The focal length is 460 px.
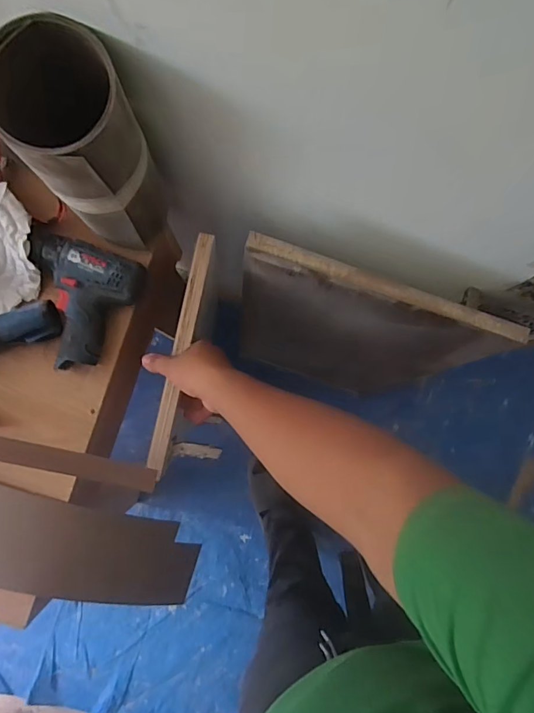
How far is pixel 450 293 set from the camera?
679 mm

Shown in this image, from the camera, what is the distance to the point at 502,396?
1.298 meters

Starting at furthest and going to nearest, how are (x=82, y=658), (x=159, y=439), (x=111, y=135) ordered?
(x=82, y=658) > (x=159, y=439) > (x=111, y=135)

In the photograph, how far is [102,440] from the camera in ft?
2.253

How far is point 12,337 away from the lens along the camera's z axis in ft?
1.980

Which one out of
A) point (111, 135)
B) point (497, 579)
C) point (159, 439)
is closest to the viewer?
point (497, 579)

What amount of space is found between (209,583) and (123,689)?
370mm

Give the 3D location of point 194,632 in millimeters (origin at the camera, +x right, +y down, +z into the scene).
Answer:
(-200, 760, 1215)

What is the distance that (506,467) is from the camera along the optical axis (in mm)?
1297

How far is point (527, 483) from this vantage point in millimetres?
1312

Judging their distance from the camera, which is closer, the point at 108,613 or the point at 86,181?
the point at 86,181

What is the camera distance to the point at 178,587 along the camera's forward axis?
69.7 centimetres

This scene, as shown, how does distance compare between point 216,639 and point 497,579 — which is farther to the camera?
point 216,639

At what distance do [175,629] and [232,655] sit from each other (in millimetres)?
175

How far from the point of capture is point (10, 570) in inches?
25.11

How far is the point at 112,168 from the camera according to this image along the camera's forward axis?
452 mm

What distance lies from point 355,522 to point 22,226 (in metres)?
0.547

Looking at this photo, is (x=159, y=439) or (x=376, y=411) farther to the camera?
(x=376, y=411)

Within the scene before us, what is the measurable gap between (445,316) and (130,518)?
0.526 meters

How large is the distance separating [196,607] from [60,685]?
42.2 cm

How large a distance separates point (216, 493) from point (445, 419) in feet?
2.196

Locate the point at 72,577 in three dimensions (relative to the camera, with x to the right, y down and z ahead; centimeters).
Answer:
(-28.8, 32.8, 66.1)

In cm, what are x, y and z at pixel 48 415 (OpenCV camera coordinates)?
(-30.8, 8.4, 65.0)
